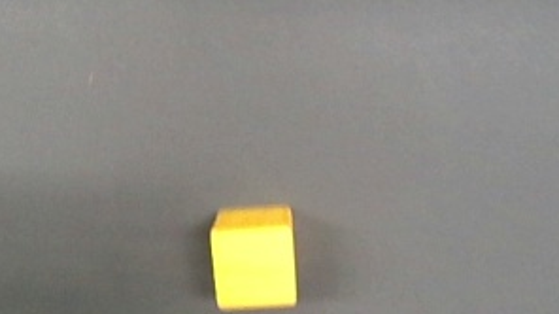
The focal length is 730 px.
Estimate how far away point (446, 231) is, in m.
0.497
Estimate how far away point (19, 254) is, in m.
0.518
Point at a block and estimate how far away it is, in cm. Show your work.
Location: (248, 237)
Edge pixels: (250, 209), (256, 309)
Apparent size = √((256 - 250)² + (309 - 209)²) = 100 px
Real size ≈ 6.6 cm
Depth = focal length · real size / apparent size = 730 · 6.6 / 100 = 48.2 cm
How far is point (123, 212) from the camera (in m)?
0.508
